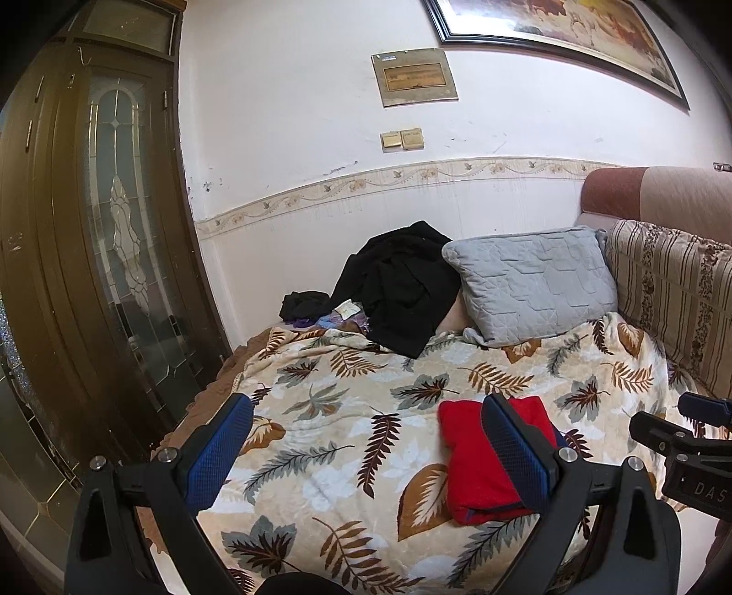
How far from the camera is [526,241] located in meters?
0.771

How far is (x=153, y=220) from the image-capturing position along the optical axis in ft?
2.939

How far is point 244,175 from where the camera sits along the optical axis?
1.109 m

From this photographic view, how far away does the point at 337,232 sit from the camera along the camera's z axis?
115.7 centimetres

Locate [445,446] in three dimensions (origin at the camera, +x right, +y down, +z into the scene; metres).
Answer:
(0.149, 0.240, 0.461)

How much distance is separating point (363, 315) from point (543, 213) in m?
0.898

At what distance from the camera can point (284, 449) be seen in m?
0.496

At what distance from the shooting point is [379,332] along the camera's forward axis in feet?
2.839

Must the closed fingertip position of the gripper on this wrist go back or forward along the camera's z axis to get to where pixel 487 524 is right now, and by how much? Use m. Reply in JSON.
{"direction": "forward", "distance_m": 0.159}

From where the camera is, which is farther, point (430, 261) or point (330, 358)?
point (430, 261)

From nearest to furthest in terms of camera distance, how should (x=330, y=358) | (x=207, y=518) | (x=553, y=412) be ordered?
(x=207, y=518)
(x=553, y=412)
(x=330, y=358)

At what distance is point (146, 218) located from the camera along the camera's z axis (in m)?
0.858

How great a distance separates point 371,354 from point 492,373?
35.0 cm

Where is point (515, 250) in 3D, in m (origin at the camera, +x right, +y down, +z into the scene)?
(0.470, -0.205, 0.770)

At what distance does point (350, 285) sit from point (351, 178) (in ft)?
1.481

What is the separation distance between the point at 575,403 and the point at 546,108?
1.217m

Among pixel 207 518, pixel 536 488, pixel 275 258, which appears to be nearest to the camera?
pixel 536 488

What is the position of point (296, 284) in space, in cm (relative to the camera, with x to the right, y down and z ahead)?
(-31.8, -14.6, 127.7)

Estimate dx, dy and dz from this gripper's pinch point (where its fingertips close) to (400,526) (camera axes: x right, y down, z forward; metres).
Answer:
(0.053, 0.271, 0.192)

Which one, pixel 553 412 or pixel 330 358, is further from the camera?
pixel 330 358

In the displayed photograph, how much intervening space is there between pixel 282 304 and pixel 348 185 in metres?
0.615

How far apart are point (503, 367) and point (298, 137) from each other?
1.172 m

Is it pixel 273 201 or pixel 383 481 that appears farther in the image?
pixel 273 201

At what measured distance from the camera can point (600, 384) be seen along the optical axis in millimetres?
471

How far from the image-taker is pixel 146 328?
2.816 feet

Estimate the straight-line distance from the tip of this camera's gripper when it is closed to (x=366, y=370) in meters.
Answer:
0.631

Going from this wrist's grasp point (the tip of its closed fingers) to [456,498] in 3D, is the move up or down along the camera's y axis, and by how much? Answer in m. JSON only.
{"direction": "down", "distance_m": 0.204}
